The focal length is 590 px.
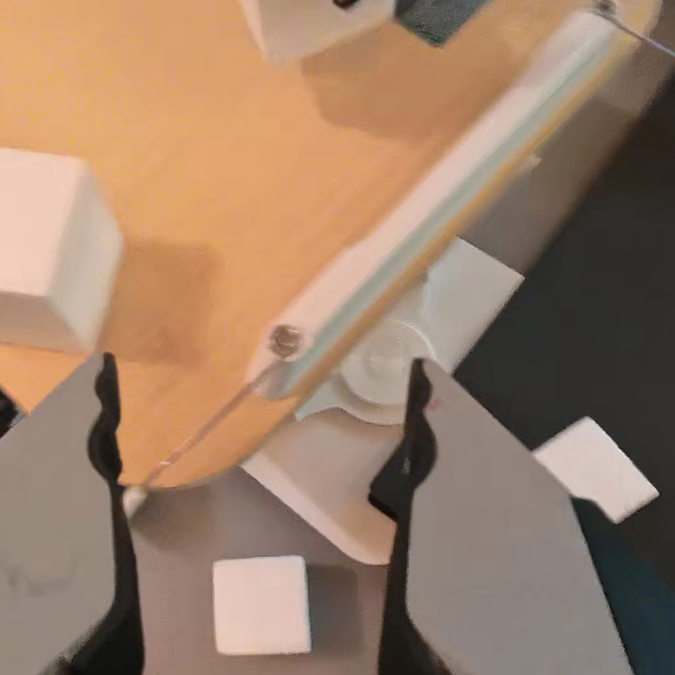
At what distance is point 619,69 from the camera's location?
53.6 cm

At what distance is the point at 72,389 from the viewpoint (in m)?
0.108

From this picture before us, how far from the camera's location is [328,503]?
0.363 meters

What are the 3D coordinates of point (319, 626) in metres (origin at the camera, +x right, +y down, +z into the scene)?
(-0.014, 0.174, 0.332)

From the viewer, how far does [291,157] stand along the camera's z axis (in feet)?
0.839

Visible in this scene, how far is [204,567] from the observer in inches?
13.55

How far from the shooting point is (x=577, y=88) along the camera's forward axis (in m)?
0.278

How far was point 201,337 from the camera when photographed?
219mm

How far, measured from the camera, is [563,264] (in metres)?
0.442

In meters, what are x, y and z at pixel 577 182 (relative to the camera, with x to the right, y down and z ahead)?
(0.168, -0.106, 0.484)

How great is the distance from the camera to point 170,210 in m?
0.240
